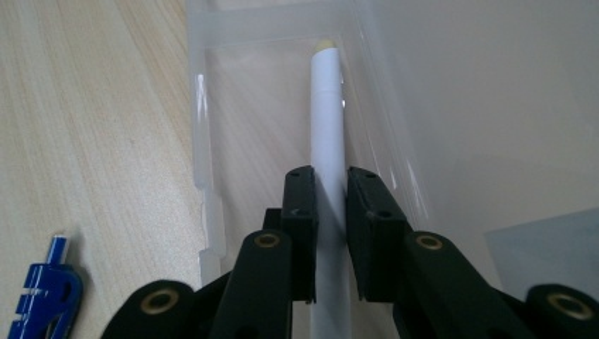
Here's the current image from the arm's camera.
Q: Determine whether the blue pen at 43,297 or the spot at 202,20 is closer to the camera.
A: the blue pen at 43,297
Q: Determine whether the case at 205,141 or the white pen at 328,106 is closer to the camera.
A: the white pen
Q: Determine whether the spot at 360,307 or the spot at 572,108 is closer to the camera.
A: the spot at 360,307
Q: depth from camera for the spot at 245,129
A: 13.2 centimetres
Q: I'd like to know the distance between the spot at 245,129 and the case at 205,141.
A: 1.7 centimetres
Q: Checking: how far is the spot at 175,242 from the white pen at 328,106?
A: 7.6 centimetres
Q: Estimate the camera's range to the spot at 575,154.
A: 13.2 centimetres
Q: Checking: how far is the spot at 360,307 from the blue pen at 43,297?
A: 10.4 centimetres
